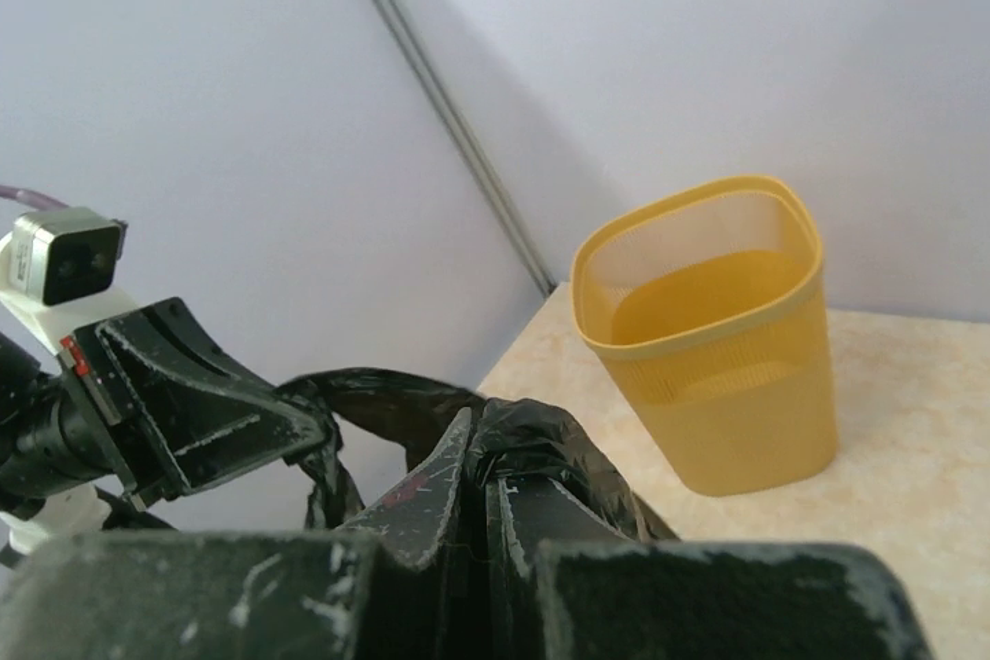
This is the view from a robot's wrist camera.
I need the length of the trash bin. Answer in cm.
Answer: It measures roughly 36.5 cm.
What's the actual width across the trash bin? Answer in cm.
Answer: It measures about 20.8 cm.
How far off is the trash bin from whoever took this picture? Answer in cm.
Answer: It's about 79.1 cm away.
